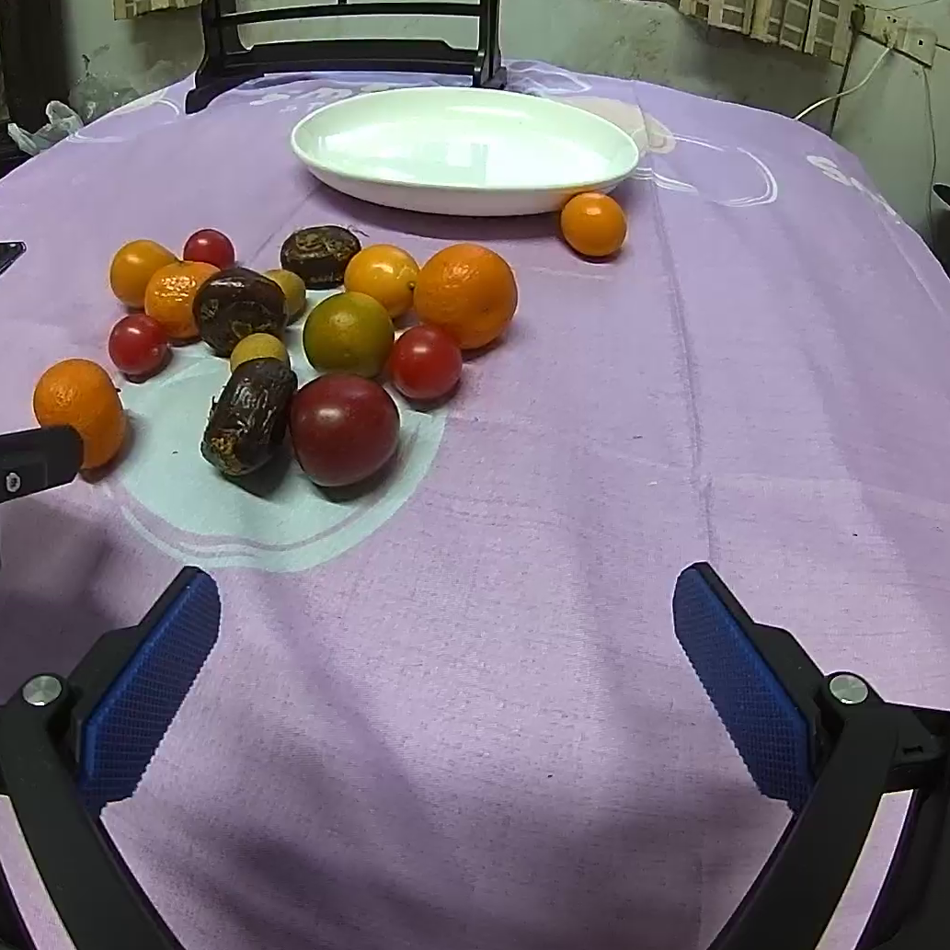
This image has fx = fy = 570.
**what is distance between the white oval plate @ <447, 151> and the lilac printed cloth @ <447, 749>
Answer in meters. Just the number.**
0.408

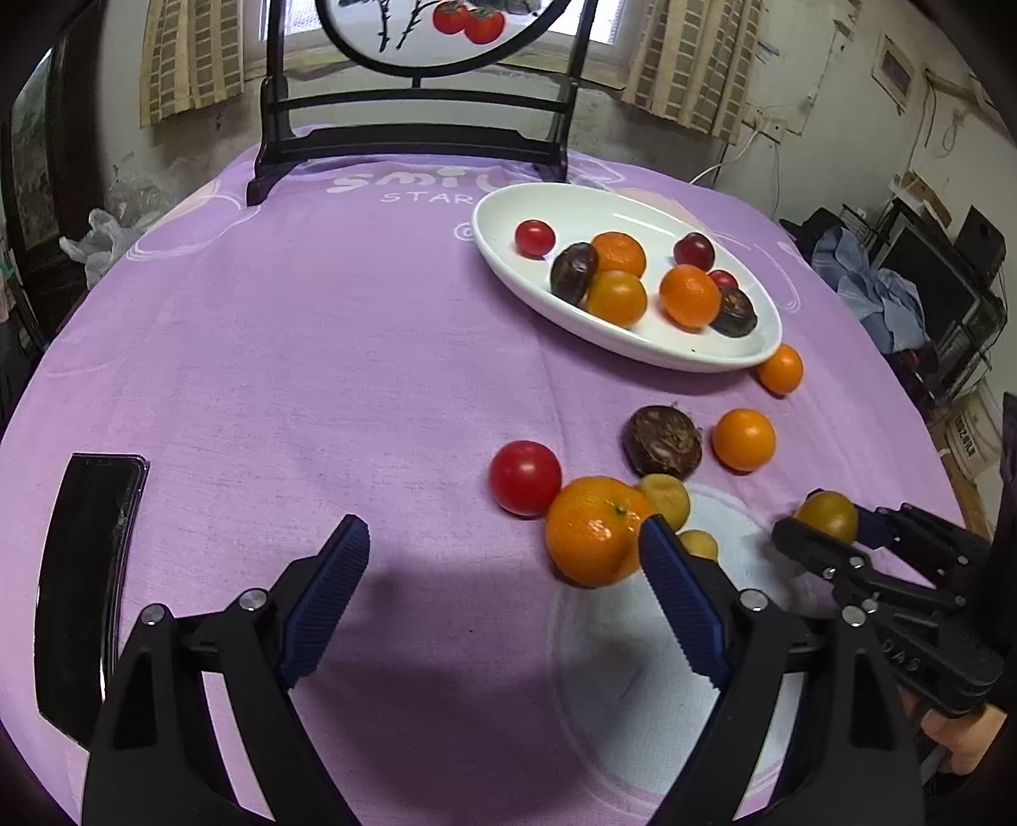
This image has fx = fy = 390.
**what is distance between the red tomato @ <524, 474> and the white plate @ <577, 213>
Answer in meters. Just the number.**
0.289

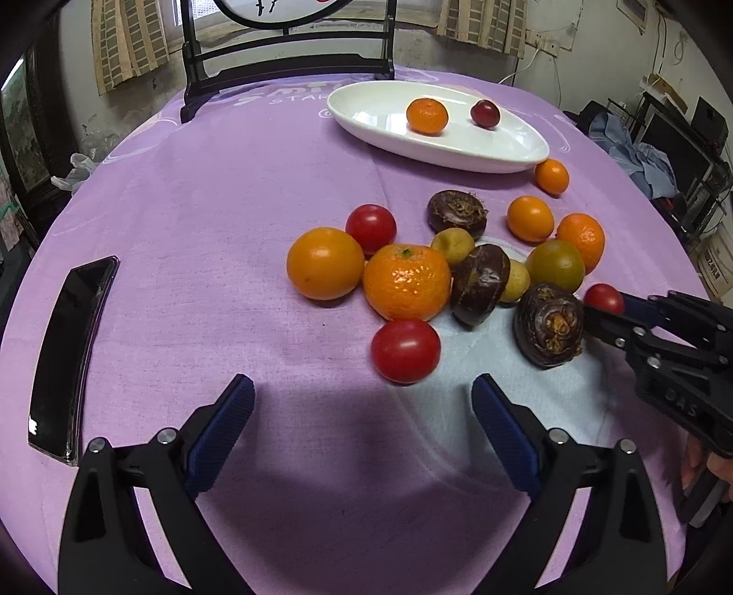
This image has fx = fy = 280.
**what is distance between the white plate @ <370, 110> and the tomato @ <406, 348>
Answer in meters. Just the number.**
0.305

